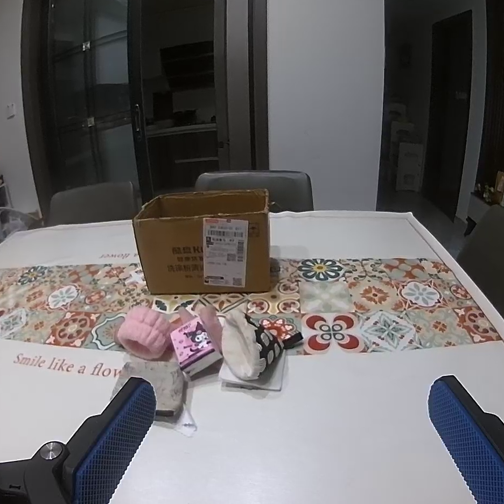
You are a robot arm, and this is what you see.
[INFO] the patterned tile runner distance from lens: 55.7cm
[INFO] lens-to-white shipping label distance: 53.0cm
